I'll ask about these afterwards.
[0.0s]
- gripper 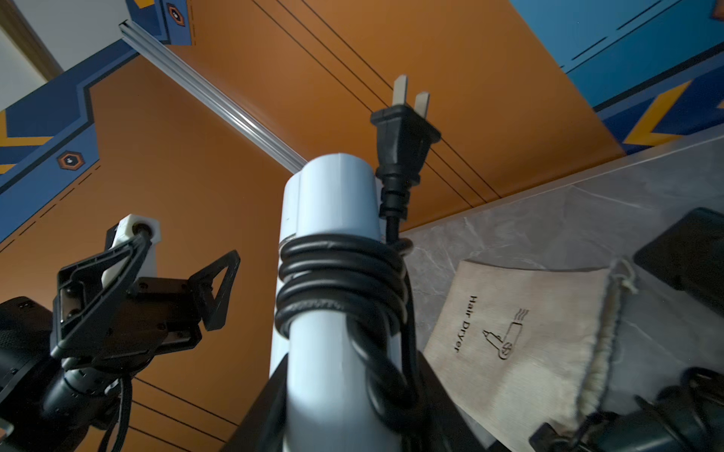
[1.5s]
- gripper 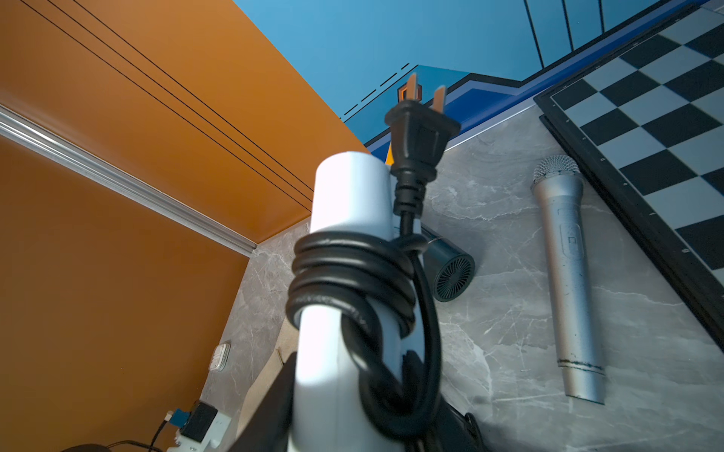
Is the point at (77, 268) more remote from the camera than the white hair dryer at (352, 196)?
Yes
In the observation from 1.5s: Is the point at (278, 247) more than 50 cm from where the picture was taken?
Yes
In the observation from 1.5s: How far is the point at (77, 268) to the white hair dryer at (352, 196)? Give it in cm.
About 86.1 cm
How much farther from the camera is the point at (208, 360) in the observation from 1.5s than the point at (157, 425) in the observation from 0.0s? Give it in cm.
19.9 cm
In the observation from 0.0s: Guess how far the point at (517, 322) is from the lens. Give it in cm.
About 34.9 cm
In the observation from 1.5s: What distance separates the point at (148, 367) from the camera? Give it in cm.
About 65.5 cm
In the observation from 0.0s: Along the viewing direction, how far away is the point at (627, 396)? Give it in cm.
About 23.4 cm
